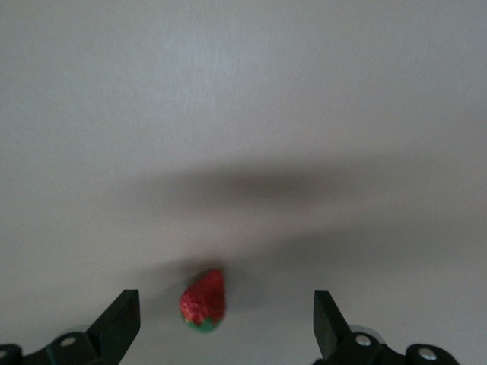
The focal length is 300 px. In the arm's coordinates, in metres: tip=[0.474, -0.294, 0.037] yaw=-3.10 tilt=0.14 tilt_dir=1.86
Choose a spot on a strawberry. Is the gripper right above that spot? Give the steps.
Strawberry: pixel (202, 303)
Spot straight below the gripper: (228, 261)
Error right in the image ≈ -0.017 m
Error up in the image ≈ -0.012 m
Image right, in the arm's axes = (cos(yaw), sin(yaw)) = (cos(-3.10), sin(-3.10)) = (-0.999, -0.042)
Image up, in the arm's axes = (-sin(yaw), cos(yaw)) = (0.042, -0.999)
Move = error right × image right + error up × image up = -0.017 × (-0.999, -0.042) + (-0.012) × (0.042, -0.999) = (0.016, 0.013) m
New position = tip + move = (0.474, -0.294) + (0.016, 0.013) = (0.490, -0.281) m
Distance to move = √(0.016² + 0.013²) = 0.021 m
Lined up (within 0.02 m)? 0.021 ≥ 0.02, so no
